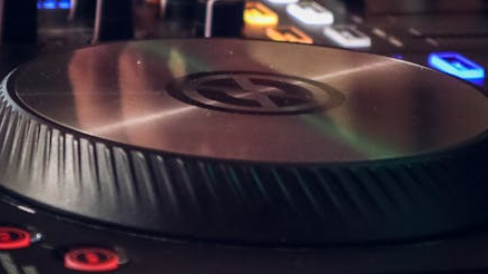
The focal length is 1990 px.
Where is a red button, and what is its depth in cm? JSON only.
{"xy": [91, 260], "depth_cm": 52.1}
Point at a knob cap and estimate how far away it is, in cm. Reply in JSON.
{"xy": [17, 18], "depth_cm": 70.3}
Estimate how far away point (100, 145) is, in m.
0.552
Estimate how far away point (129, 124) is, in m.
0.565
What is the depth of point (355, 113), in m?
0.581
